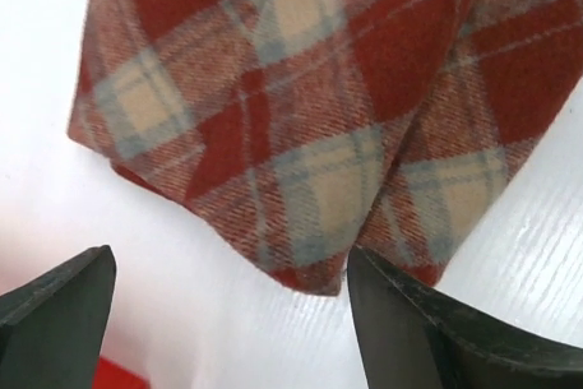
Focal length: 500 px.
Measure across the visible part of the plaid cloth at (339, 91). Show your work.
Real size ≈ 22.5 cm
Endpoints: (77, 91), (569, 91)
Size in the image = 569 - 77 = 492 px
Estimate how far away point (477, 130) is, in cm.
20.7
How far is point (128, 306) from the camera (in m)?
0.290
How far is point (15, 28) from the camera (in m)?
0.296
